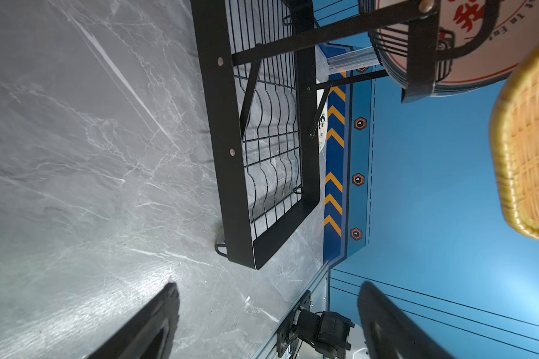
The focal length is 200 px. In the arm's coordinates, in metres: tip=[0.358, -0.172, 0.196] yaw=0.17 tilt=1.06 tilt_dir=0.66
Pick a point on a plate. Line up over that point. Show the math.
Plate: pixel (462, 18)
Spot straight below the gripper: (103, 231)
Gap right in the picture ≈ 0.242 m
Gap up in the picture ≈ 0.214 m
Picture right, in the arm's axes = (cos(yaw), sin(yaw)) = (cos(0.17), sin(0.17)) = (0.986, 0.169)
Picture up, in the arm's axes = (-sin(yaw), cos(yaw)) = (-0.169, 0.986)
Move = gap right · picture right + gap up · picture up = 0.242 · (0.986, 0.169) + 0.214 · (-0.169, 0.986) = (0.202, 0.252) m
New position = tip + move = (0.358, -0.172) + (0.202, 0.252) = (0.560, 0.080) m
Length of the move = √(0.202² + 0.252²) = 0.323 m
Lined up before moving (within 0.02 m)? 0.323 ≥ 0.02, so no
